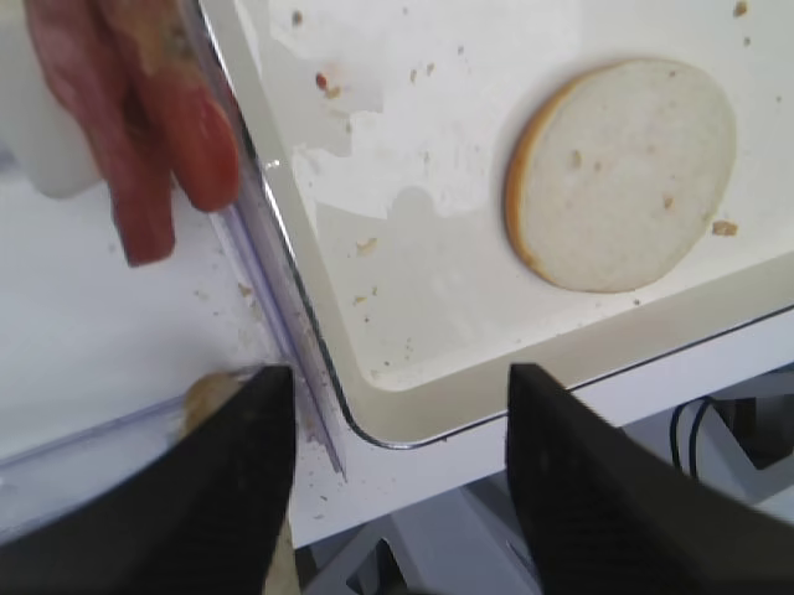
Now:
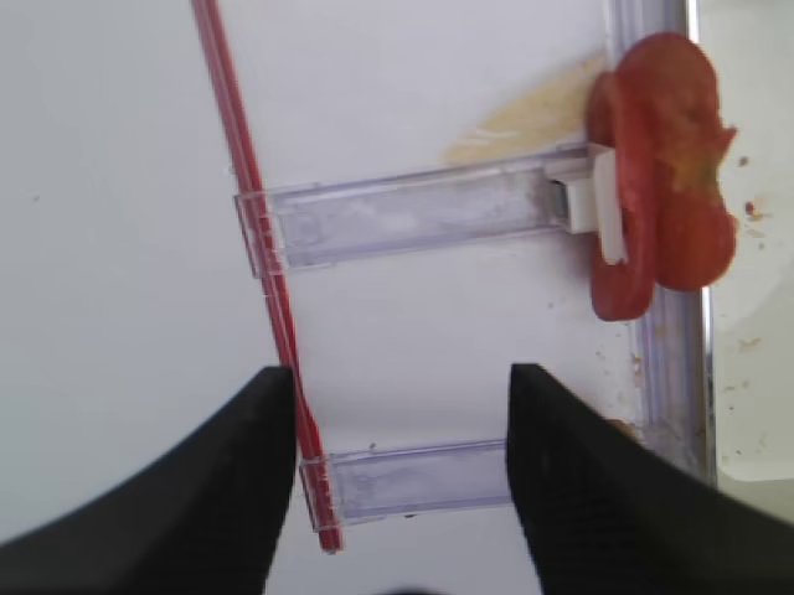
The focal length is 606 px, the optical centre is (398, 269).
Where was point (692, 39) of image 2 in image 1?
out of view
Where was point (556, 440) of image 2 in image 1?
on the gripper
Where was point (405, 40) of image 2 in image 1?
out of view
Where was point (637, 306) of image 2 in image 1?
[145, 244]
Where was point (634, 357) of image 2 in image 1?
[243, 288]
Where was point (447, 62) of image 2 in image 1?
out of view
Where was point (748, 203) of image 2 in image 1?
[319, 75]
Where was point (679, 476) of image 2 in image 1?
on the gripper
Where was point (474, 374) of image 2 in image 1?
[39, 352]
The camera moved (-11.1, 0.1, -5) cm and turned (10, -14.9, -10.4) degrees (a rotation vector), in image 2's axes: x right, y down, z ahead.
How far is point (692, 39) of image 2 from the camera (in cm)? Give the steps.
Match in image 1: out of view, so can't triangulate
Depth by eye ≈ 24.0 cm
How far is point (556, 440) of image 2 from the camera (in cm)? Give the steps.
Match in image 1: it moves with the camera, so can't triangulate
Depth by eye ≈ 9.0 cm
